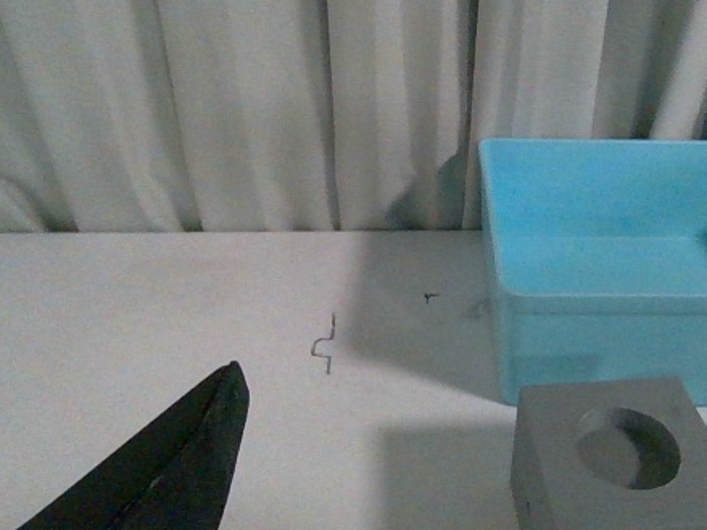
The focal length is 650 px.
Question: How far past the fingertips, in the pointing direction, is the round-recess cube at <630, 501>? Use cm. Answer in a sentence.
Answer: It's 10.2 centimeters.

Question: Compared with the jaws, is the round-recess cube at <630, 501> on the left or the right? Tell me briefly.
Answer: Right.

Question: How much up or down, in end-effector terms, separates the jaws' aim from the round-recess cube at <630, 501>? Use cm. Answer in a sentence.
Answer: Go 16.5 centimeters down.

